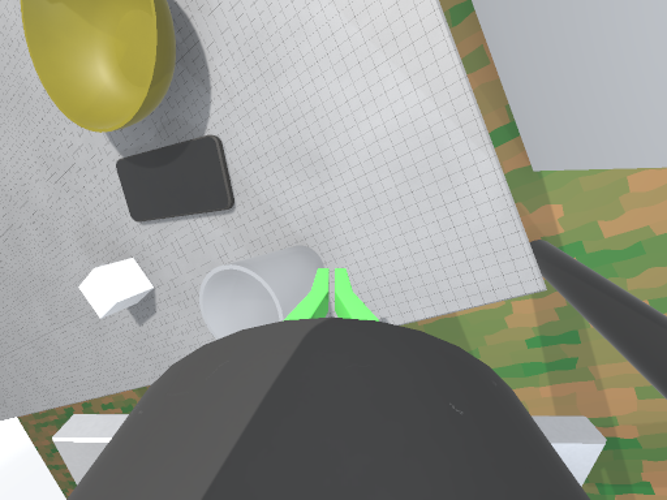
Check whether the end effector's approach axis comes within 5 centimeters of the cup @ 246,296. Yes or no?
No.
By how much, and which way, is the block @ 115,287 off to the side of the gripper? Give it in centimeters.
Left 24.5 centimeters.
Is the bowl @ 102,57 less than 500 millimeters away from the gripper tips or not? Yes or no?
Yes.
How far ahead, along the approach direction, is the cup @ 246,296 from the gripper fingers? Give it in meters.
0.072 meters.
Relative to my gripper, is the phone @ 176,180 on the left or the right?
Left.
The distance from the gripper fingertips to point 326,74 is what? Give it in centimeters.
16.9 centimeters.
